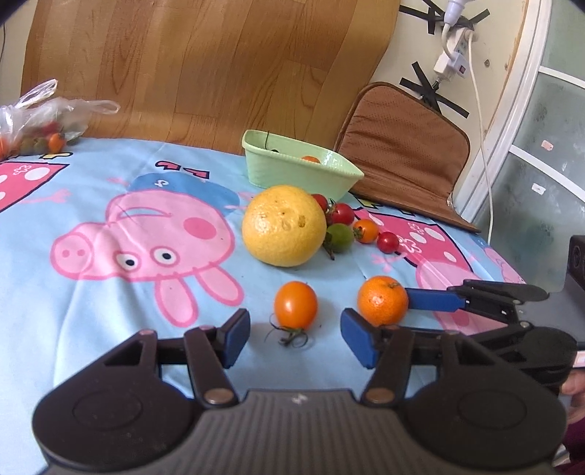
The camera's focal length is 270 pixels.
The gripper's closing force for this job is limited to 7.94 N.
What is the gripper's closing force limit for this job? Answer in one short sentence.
The closing force limit is 7.94 N.
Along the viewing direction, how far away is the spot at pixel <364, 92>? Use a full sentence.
The depth of the spot at pixel <364, 92> is 0.486 m.
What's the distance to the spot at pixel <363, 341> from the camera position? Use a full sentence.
The depth of the spot at pixel <363, 341> is 0.111 m.
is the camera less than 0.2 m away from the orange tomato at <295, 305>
yes
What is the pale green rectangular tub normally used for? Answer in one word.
Storage
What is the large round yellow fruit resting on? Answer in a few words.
A cloth with cartoon prints
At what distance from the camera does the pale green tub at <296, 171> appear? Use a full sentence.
Looking through the camera, the pale green tub at <296, 171> is about 0.341 m away.
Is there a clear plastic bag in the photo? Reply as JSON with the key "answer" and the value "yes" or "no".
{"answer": "yes"}
